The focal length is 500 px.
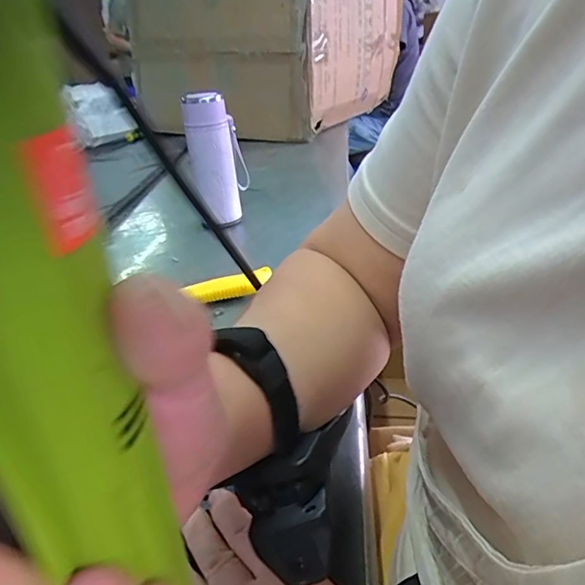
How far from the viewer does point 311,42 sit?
1329mm

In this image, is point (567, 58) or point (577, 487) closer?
point (577, 487)

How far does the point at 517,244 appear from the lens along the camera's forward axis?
167 mm

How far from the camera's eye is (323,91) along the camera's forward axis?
4.661 ft

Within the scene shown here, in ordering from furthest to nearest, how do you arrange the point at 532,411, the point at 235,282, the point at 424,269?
the point at 235,282 → the point at 424,269 → the point at 532,411

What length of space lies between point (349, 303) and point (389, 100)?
2089 millimetres

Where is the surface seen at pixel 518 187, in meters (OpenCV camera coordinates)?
(0.080, -0.037, 0.175)

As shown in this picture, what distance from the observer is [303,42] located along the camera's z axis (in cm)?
133.8

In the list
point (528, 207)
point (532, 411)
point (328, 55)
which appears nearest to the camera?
point (532, 411)

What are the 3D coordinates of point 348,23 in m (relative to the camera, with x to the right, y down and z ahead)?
(0.167, -0.805, 1.489)

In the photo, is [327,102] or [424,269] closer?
[424,269]

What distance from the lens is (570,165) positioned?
165 mm

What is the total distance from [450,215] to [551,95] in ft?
0.176

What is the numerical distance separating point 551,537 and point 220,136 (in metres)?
0.764

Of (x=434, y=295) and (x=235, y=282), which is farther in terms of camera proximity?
(x=235, y=282)

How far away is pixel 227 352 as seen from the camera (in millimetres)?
206

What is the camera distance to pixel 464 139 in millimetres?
205

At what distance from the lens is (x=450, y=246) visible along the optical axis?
19.2 centimetres

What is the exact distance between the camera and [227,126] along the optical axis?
80.9 centimetres

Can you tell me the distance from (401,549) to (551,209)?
244 mm

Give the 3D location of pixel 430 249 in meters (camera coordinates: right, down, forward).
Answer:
(0.056, -0.018, 0.201)

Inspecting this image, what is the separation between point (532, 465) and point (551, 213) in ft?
0.265

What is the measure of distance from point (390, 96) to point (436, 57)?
207.6 cm
